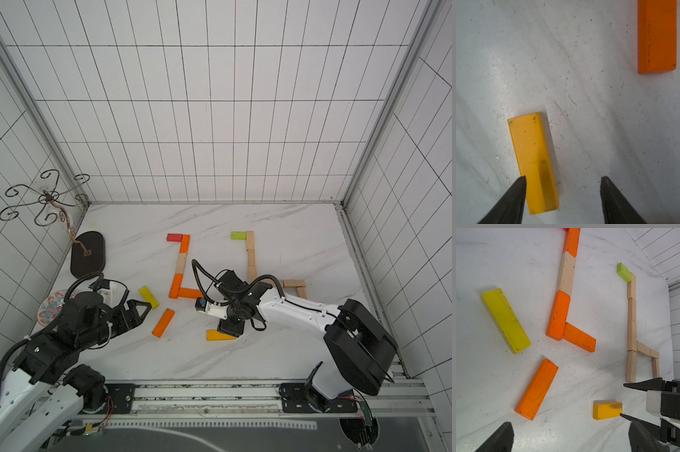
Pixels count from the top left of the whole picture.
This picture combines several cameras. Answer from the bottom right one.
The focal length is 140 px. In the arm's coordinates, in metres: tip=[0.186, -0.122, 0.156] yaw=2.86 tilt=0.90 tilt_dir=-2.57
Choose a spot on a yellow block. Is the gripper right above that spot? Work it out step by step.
Yellow block: pixel (505, 320)
Where the gripper would land: (507, 399)
Gap right in the image ≈ -0.014 m
Gap up in the image ≈ 0.105 m
Image right, in the arm's axes = (cos(yaw), sin(yaw)) = (cos(2.86), sin(2.86)) = (-0.961, 0.278)
Image up, in the arm's axes = (-sin(yaw), cos(yaw)) = (-0.278, -0.961)
Move = gap right * image right + gap up * image up = -0.014 * (-0.961, 0.278) + 0.105 * (-0.278, -0.961) = (-0.016, -0.105) m
New position = tip + move = (0.186, -0.122) + (-0.016, -0.105) = (0.170, -0.227) m
Distance to move = sqrt((-0.016)^2 + (-0.105)^2) = 0.106 m
Lined up (within 0.02 m)? 0.106 >= 0.02, so no
